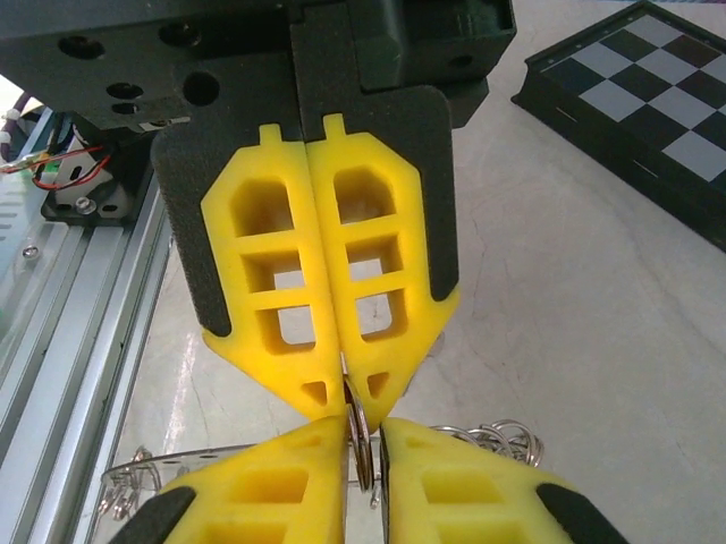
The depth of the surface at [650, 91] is thirty-eight centimetres.
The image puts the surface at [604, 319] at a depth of thirty-one centimetres.
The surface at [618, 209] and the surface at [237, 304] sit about thirty-seven centimetres from each other.
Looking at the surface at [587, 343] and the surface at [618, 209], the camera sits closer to the surface at [587, 343].
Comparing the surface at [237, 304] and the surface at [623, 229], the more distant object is the surface at [623, 229].
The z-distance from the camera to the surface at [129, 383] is twenty-eight centimetres.
